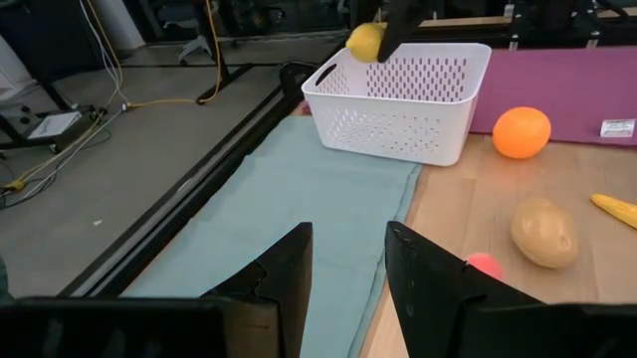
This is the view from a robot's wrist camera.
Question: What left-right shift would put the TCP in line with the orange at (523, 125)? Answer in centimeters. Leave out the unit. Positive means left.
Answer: -19.2

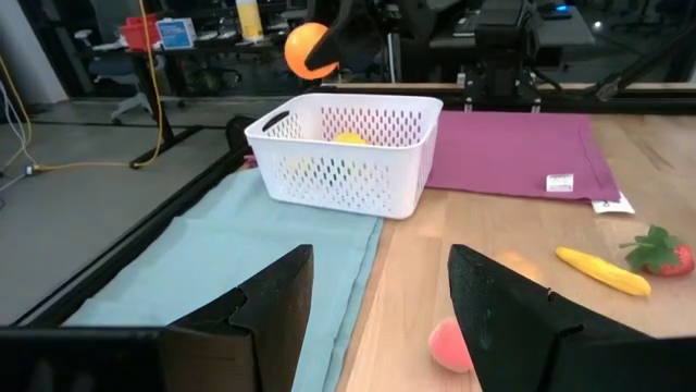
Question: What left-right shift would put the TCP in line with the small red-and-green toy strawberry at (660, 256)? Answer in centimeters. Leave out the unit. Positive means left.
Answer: -22.2

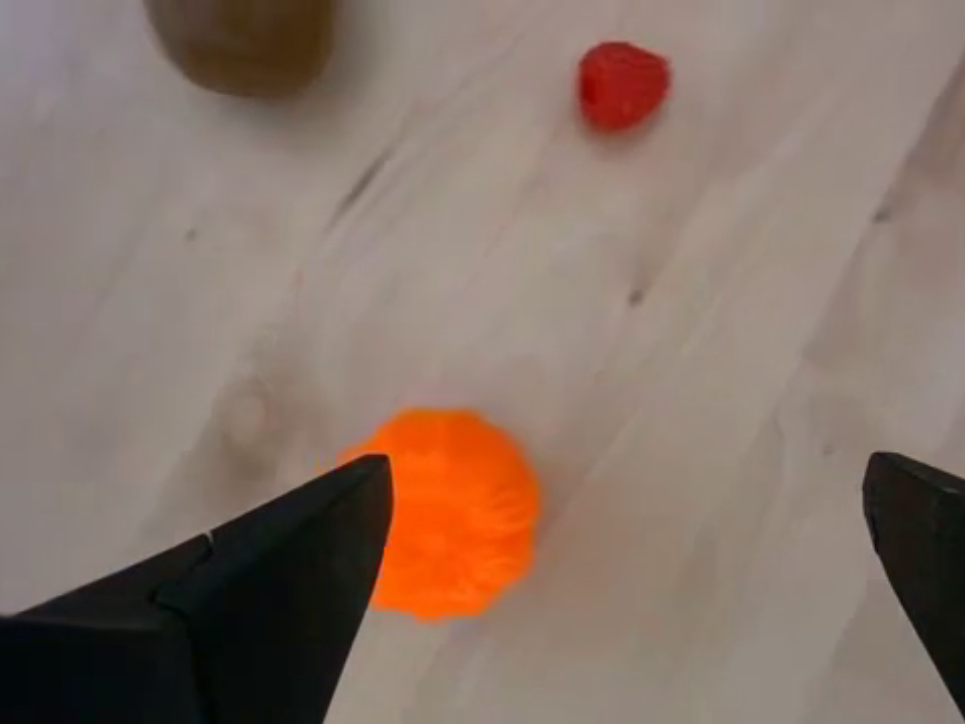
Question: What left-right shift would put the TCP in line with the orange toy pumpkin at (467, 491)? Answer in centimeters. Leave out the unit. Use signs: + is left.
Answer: 2.9

